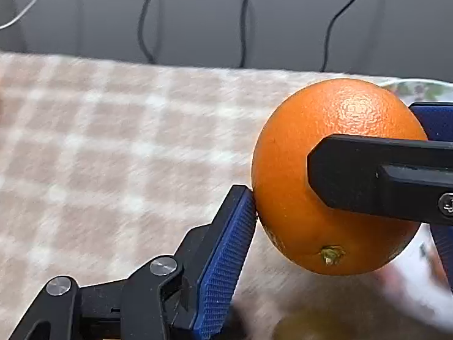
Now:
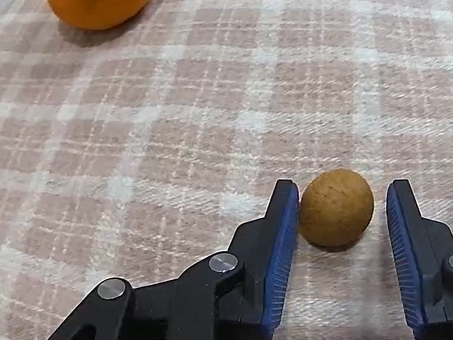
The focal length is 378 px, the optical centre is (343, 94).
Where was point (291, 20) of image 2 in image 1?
[82, 162]
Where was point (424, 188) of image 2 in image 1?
hidden
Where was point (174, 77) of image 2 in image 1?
out of view
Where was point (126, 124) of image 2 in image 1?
out of view
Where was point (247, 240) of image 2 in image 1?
on the gripper
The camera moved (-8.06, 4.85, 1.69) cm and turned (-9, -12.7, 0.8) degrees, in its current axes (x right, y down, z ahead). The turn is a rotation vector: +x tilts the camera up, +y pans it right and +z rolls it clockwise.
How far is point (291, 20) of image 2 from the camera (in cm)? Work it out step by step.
Same point in image 1: (82, 162)
Lens distortion: too large to triangulate
Depth ≈ 19.6 cm
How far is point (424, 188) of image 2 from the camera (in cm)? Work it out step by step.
Same point in image 1: hidden, so can't triangulate
Depth ≈ 14.3 cm
